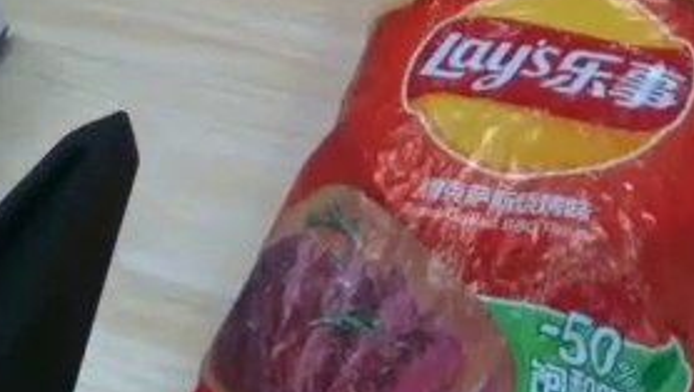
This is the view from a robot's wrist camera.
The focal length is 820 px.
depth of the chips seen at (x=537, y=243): 20.4 cm
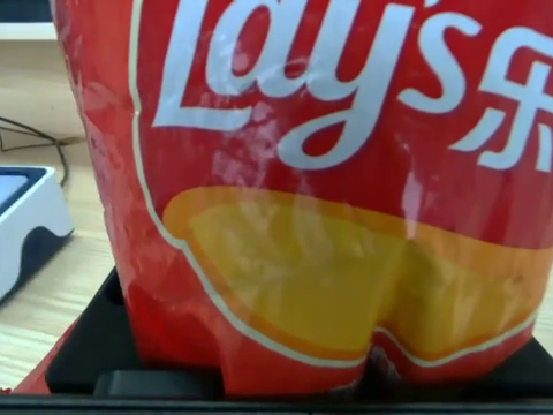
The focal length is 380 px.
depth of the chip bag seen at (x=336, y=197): 5.2 cm
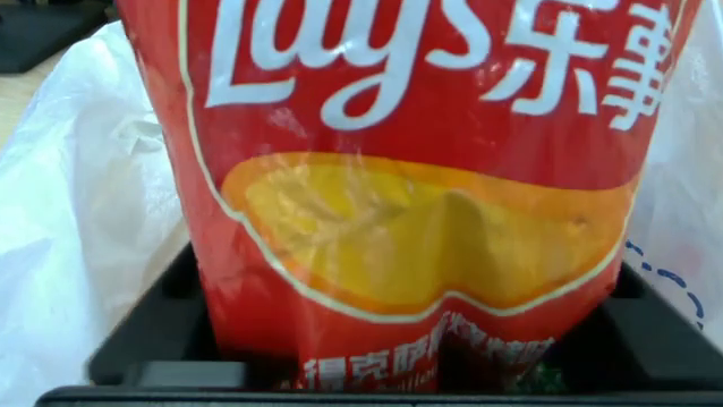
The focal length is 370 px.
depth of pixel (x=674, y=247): 12.8 cm
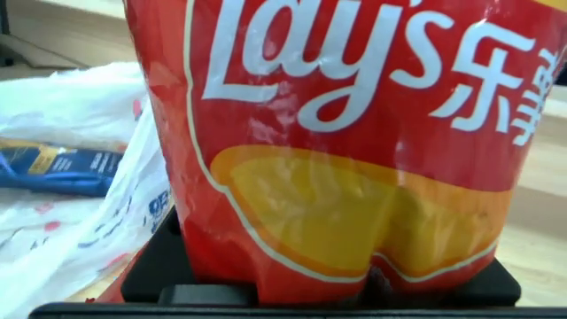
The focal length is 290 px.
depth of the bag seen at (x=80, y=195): 30.9 cm
